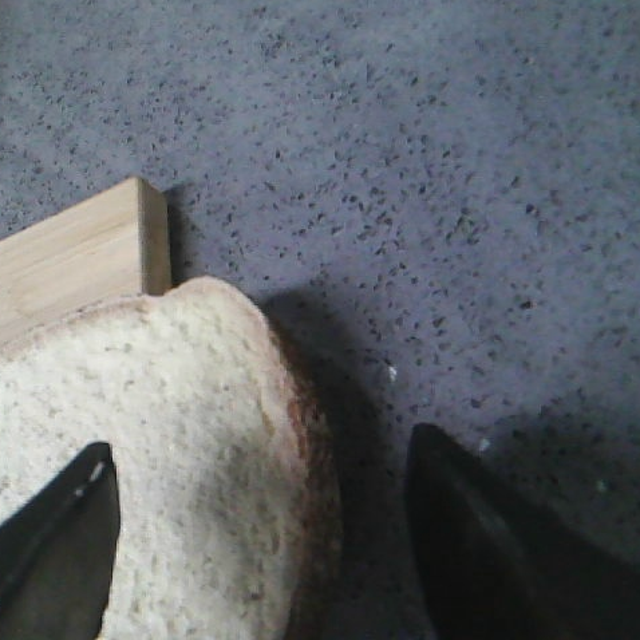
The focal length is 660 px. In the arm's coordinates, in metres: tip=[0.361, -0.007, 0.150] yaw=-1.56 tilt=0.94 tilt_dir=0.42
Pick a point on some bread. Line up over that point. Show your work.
Bread: pixel (180, 378)
Where the gripper would land: (316, 501)
Error right in the image: about -0.033 m
Error up in the image: about 0.031 m
Image right, in the arm's axes = (cos(yaw), sin(yaw)) = (cos(-1.56), sin(-1.56)) = (0.011, -1.000)
Image up, in the arm's axes = (-sin(yaw), cos(yaw)) = (1.000, 0.011)
Move = error right * image right + error up * image up = -0.033 * (0.011, -1.000) + 0.031 * (1.000, 0.011) = (0.031, 0.033) m
Goal = tip + move = (0.361, -0.007) + (0.031, 0.033) = (0.392, 0.026) m
Length of the move = sqrt(0.031^2 + 0.033^2) = 0.045 m
Lined up already (within 0.02 m)? 0.045 >= 0.02, so no
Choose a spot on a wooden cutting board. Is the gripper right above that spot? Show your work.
Wooden cutting board: pixel (102, 248)
Where the gripper would land: (316, 501)
Error right in the image: about -0.078 m
Error up in the image: about 0.091 m
Image right, in the arm's axes = (cos(yaw), sin(yaw)) = (cos(-1.56), sin(-1.56)) = (0.011, -1.000)
Image up, in the arm's axes = (-sin(yaw), cos(yaw)) = (1.000, 0.011)
Move = error right * image right + error up * image up = -0.078 * (0.011, -1.000) + 0.091 * (1.000, 0.011) = (0.090, 0.079) m
Goal = tip + move = (0.361, -0.007) + (0.090, 0.079) = (0.451, 0.072) m
Length of the move = sqrt(0.090^2 + 0.079^2) = 0.120 m
Lined up (within 0.02 m)? 0.120 >= 0.02, so no
